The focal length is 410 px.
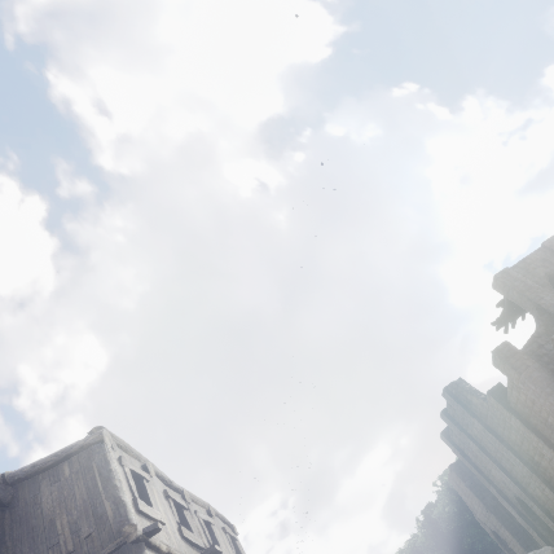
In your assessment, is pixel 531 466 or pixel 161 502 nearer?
pixel 161 502

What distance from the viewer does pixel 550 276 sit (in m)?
27.1

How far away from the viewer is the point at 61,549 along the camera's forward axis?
828 cm

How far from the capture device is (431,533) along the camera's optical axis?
2123 inches

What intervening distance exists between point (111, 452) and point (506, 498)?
37.8m

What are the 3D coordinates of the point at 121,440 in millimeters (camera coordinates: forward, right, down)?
(10670, -3839, 4077)

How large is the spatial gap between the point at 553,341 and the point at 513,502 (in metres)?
23.2

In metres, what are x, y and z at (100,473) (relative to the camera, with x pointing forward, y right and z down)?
(9.24, -3.75, 4.21)

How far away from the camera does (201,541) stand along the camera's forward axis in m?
11.6

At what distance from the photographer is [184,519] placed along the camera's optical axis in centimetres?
1194

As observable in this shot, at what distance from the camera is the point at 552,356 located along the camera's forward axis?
23.2 m

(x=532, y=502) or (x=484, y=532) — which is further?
(x=484, y=532)

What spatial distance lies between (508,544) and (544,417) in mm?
25343

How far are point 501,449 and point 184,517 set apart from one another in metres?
27.3

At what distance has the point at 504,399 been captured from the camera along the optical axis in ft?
88.5

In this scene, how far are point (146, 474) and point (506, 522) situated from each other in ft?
138

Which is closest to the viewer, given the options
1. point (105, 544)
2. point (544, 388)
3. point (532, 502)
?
point (105, 544)

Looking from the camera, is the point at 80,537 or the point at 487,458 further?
the point at 487,458

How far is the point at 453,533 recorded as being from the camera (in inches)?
2169

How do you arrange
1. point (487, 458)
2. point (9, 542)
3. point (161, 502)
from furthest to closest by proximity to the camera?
1. point (487, 458)
2. point (161, 502)
3. point (9, 542)

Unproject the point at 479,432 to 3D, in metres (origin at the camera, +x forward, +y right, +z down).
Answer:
(32.95, 16.54, 12.65)

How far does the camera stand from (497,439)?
30.0 metres

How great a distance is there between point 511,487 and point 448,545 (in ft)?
92.5
